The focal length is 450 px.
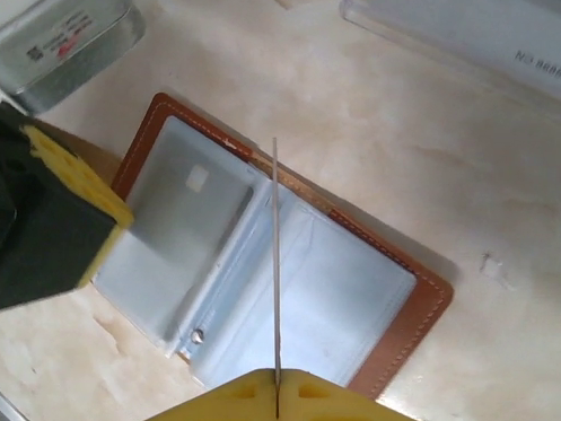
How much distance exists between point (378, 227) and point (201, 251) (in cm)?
7.9

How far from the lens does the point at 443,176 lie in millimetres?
174

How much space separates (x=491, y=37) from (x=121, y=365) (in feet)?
0.736

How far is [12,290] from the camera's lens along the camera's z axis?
0.155m

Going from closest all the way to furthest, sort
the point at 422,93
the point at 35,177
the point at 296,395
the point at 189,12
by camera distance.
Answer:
the point at 296,395
the point at 35,177
the point at 422,93
the point at 189,12

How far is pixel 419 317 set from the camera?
17.4cm

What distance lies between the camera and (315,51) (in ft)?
0.622

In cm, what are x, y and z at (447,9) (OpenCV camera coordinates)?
(5.8, -7.0, 15.7)

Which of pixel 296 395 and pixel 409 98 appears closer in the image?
pixel 296 395

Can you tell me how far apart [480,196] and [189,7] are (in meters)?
0.154

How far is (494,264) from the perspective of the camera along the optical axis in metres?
0.168

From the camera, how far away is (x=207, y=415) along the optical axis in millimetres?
70

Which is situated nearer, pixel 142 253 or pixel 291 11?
pixel 291 11

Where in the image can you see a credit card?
(275,255)

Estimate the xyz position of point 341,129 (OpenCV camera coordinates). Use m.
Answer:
(0.025, -0.034, 0.187)

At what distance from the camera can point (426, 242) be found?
0.177 m

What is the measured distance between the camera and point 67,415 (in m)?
0.245

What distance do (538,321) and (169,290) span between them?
6.08 inches
